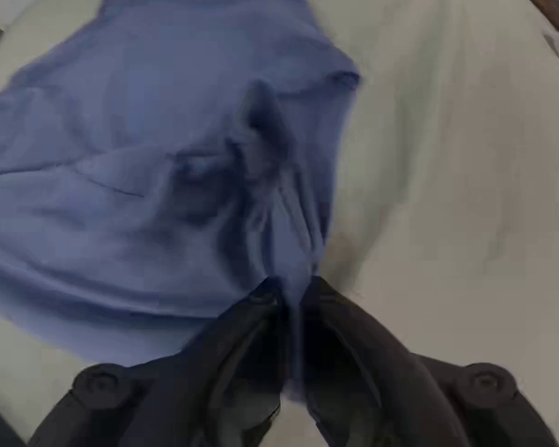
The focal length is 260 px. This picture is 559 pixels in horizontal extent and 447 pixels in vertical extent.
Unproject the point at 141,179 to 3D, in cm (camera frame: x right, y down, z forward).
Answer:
(-8.4, -2.4, 14.3)

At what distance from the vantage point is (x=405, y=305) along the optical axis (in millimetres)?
120

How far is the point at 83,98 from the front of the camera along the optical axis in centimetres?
16.4

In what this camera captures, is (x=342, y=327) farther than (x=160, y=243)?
No

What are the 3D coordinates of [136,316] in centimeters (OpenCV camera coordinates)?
(-8.7, 6.1, 14.2)

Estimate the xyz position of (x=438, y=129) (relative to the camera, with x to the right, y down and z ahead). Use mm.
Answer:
(94, -52, 127)

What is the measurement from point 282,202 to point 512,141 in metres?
0.15

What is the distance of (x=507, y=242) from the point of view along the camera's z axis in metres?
0.11

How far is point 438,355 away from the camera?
11.2cm

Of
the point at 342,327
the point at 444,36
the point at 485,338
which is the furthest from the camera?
the point at 444,36

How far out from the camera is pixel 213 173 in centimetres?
13.7

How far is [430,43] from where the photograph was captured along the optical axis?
135 mm

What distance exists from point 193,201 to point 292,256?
61 mm

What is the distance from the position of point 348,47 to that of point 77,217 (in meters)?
0.22

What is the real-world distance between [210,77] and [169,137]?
4.8 cm

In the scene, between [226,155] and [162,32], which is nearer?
[226,155]

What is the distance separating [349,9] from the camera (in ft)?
0.49

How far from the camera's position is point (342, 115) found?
5.31 inches

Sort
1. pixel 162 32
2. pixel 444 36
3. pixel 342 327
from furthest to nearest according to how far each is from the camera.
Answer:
1. pixel 162 32
2. pixel 444 36
3. pixel 342 327

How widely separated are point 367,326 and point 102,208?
0.530 feet

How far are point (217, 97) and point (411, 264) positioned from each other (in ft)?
0.48

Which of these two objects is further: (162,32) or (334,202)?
(162,32)

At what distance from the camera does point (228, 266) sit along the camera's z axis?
0.13 m
